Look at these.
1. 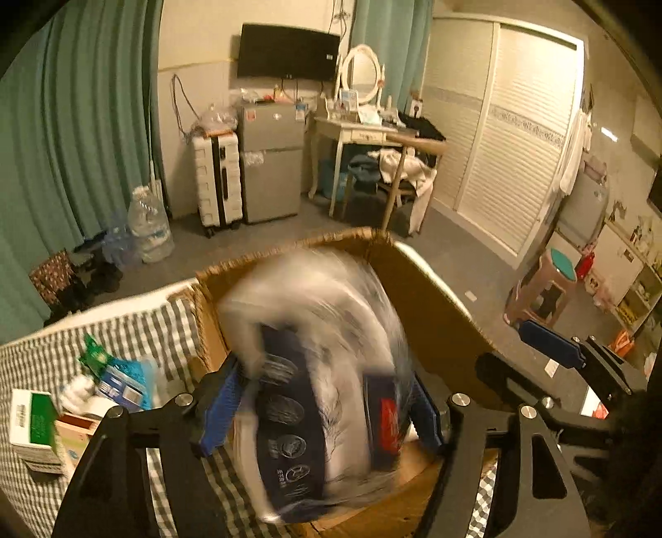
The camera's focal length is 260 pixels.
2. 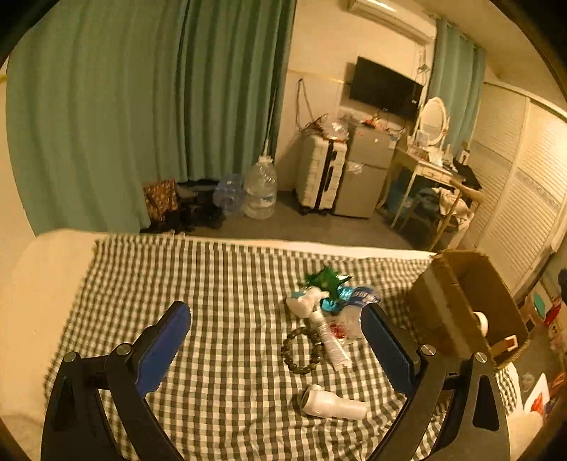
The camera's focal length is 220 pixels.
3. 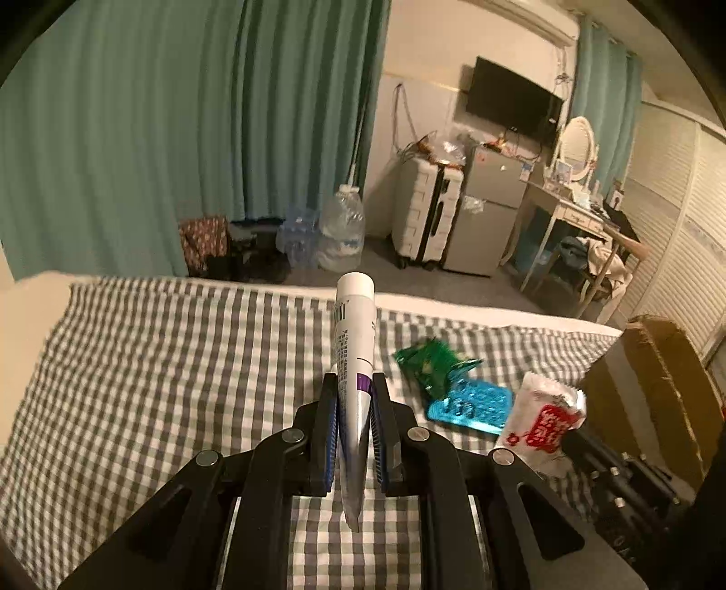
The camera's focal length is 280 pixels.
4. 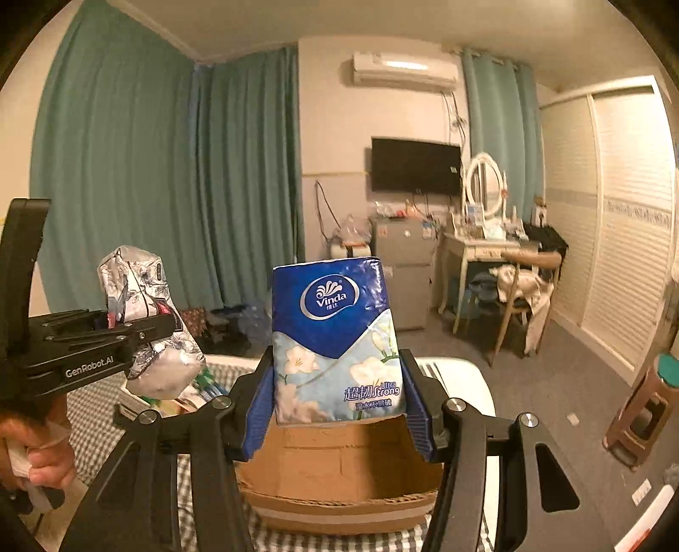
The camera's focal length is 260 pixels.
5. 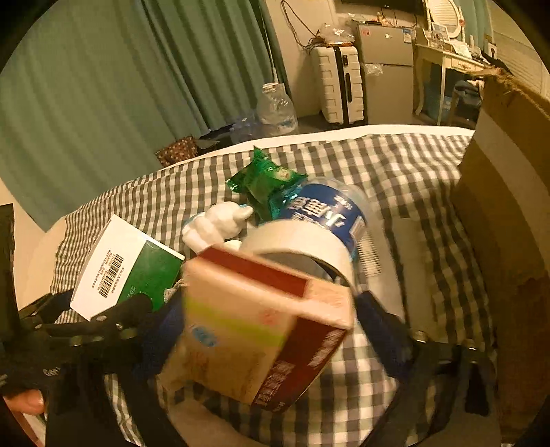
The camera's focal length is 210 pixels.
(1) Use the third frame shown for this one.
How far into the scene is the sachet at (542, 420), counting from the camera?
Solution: Its depth is about 0.4 ft.
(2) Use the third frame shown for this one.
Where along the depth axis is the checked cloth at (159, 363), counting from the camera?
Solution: I'd say 0.8 ft.
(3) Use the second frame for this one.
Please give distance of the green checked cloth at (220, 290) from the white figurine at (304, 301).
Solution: My estimate is 0.5 ft.
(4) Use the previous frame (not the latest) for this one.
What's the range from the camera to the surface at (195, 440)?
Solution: It's about 0.2 ft away.
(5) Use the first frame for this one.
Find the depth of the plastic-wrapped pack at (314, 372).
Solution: 0.3 ft, roughly.
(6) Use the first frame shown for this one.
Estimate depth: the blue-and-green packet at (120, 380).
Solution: 0.7 ft from the camera.
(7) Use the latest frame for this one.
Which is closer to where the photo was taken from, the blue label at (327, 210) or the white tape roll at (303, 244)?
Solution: The closer one is the white tape roll.
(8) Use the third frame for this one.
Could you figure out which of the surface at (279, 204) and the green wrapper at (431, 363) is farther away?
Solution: The surface at (279, 204) is the more distant one.
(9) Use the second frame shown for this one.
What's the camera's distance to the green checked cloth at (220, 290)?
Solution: Somewhere near 1.3 ft.
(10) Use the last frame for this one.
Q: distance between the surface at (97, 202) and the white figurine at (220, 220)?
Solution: The distance is about 1.3 ft.
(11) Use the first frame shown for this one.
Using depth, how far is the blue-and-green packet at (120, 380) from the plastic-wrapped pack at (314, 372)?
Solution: Straight line: 0.9 ft.
